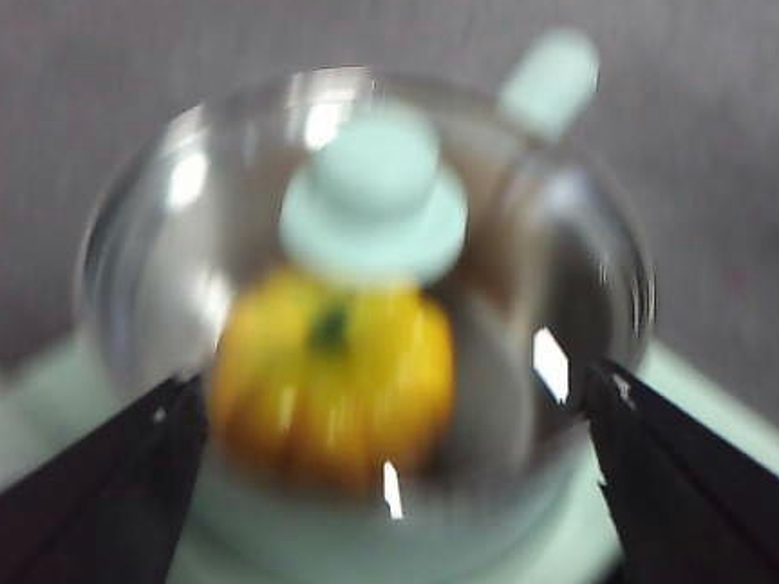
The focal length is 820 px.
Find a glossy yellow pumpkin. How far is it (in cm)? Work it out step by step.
Position in the image: (331, 387)
Edges: (215, 364), (451, 399)
Apparent size = sqrt((451 - 215)**2 + (399 - 364)**2) = 239 px
Actual size ~ 7.2 cm
Depth = focal length * actual size / apparent size = 820 * 7.2 / 239 = 24.7 cm
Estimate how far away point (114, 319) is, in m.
0.218
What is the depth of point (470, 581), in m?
0.247
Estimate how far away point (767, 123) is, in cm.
49.2
